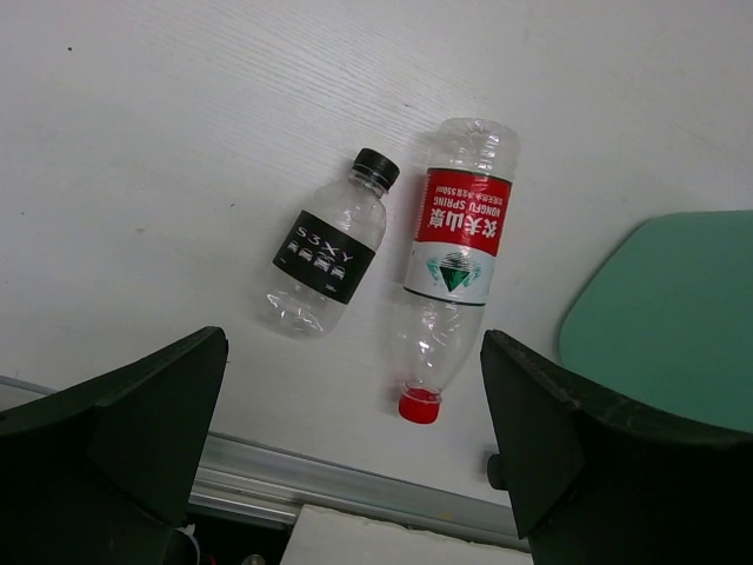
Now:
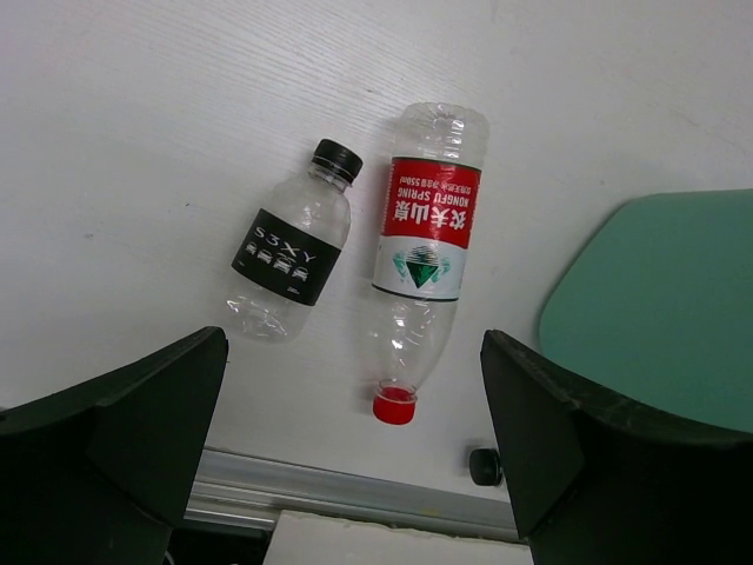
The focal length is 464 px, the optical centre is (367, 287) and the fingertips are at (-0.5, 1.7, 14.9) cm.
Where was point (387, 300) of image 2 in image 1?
[417, 304]
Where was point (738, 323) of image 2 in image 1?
out of view
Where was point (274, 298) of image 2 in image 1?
[312, 294]
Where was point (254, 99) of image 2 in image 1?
[300, 109]
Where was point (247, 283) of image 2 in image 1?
[288, 279]
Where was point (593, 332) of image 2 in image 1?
[612, 341]
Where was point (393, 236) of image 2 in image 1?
[427, 241]
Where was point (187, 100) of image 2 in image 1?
[238, 108]
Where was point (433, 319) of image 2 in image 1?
[462, 323]
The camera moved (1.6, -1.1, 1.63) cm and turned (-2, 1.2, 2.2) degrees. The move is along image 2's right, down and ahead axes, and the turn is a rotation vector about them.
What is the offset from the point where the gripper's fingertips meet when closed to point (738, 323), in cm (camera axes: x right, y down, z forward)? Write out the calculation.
In image 1: out of view, so can't triangulate
Estimated depth ≈ 23.7 cm
Right of the camera ≈ 19.2 cm
Down from the camera ≈ 1.9 cm
Offset = (right, down, depth) − fingertips = (19.2, 1.9, 23.7) − (-0.5, 1.7, 14.9) = (19.7, 0.2, 8.8) cm
Between the fingers? no
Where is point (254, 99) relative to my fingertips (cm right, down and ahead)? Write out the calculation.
In image 1: (300, 109)
Lens distortion: small
With the camera's turn undone = (300, 109) rotated by (2, -1.2, -2.2) degrees = (282, 92)
Parallax in x = 282 − 254 = 28 px
Pixels from centre = 282 − 367 = -85 px
Depth = (focal length × move right − pixels from centre × move ahead) ÷ parallax = (464 × 1.6 − (-85) × 1.63) ÷ 28 = (742.4 − (-138.55)) ÷ 28 = 880.95 ÷ 28 = 31.5 cm
Right of the camera = (x − centre x) × depth ÷ focal length = (254 − 367) × 31.5 ÷ 464 = -7.7 cm
Down from the camera = (y − centre y) × depth ÷ focal length = (99 − 287) × 31.5 ÷ 464 = -12.8 cm
Offset = (right, down, depth) − fingertips = (-7.7, -12.8, 31.5) − (-0.5, 1.7, 14.9) = (-7.2, -14.5, 16.6) cm
Between the fingers? no
